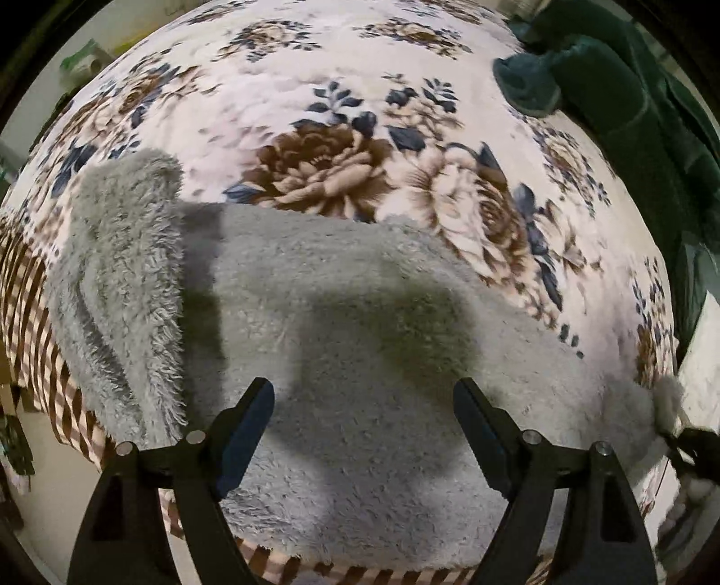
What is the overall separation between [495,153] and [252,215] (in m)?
0.29

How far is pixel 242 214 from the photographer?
0.601 feet

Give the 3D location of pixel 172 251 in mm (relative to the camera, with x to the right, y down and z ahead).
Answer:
(-97, -27, 114)

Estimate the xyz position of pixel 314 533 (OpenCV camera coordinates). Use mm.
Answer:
(-33, 153, 135)

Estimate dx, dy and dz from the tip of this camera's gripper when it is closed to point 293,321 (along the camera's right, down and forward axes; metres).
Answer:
(-0.043, -0.024, 0.038)

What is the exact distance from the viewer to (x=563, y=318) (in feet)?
0.76

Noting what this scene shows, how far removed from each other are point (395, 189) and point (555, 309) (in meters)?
0.20

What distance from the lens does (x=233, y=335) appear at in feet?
0.52

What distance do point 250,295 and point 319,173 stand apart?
0.433ft

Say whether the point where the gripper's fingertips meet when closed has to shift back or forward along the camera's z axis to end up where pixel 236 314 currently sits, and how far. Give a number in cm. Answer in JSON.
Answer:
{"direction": "forward", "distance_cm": 3.0}

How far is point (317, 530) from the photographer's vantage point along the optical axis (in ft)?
0.45

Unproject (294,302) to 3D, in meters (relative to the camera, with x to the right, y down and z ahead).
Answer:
(-0.043, -0.001, 0.171)

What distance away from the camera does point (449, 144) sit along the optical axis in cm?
26.3

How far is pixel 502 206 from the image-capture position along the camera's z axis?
0.833 ft

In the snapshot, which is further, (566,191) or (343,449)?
(566,191)

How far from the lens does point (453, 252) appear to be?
0.22 metres

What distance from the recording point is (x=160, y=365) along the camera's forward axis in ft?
0.35

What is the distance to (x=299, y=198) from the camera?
0.710 ft

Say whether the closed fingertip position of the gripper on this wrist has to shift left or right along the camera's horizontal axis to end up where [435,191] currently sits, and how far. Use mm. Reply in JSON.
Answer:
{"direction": "right", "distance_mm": 69}

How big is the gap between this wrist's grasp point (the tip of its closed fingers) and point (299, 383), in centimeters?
5.1

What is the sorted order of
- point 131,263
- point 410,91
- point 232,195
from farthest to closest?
point 410,91 → point 232,195 → point 131,263

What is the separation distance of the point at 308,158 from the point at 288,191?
0.144 ft

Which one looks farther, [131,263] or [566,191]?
[566,191]

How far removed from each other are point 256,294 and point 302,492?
0.13m

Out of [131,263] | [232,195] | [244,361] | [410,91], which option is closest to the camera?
[131,263]

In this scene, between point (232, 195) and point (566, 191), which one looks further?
point (566, 191)

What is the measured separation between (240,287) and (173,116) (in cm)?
27.6
